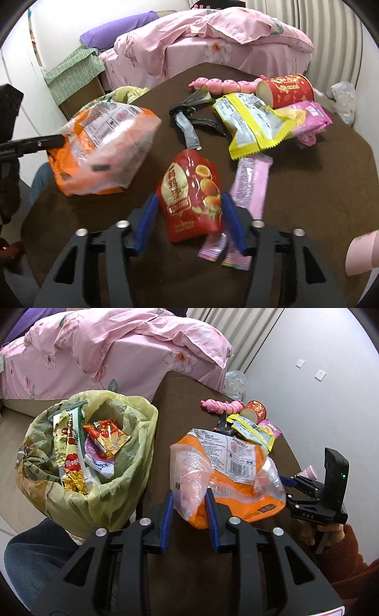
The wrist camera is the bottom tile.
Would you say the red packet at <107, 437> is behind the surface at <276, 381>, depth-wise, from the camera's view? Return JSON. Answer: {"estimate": false}
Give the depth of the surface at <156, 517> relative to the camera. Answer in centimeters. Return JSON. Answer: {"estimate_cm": 8.4}
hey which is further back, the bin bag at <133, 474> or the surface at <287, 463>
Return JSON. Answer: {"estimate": "surface at <287, 463>"}
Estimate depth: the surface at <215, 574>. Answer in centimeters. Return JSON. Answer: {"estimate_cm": 12.0}
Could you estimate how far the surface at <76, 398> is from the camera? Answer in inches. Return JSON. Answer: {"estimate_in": 8.0}
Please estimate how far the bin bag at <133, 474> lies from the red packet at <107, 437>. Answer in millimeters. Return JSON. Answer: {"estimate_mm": 95}
